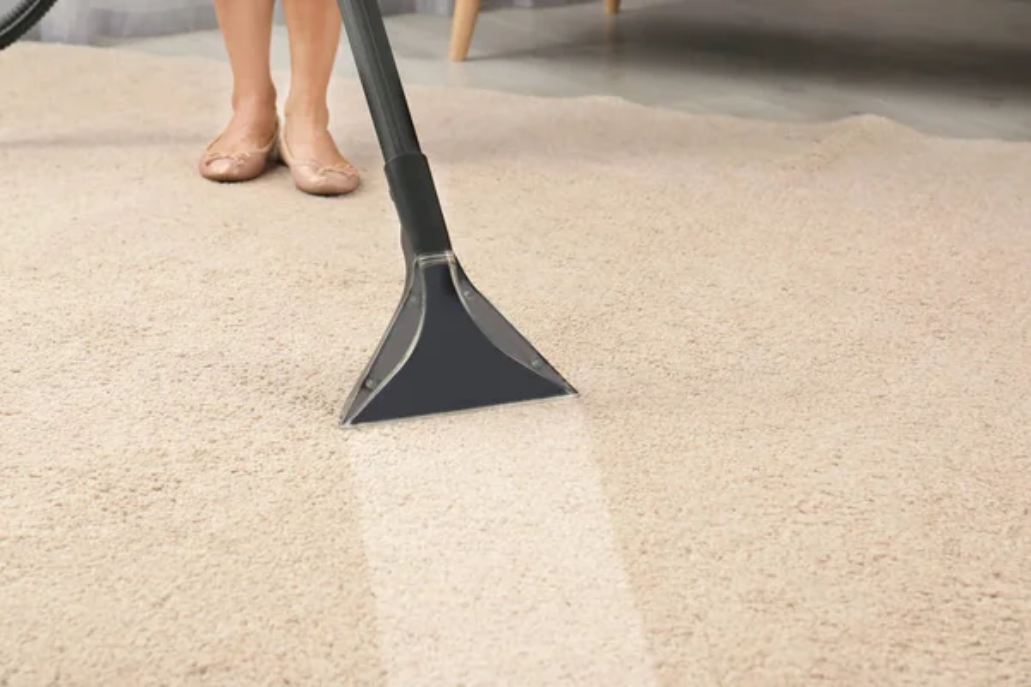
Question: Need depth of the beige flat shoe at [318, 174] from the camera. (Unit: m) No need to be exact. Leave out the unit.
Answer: 2.92

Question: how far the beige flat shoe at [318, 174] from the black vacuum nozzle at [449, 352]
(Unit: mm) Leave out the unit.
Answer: 767

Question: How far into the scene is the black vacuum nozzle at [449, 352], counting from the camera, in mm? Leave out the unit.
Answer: 2222

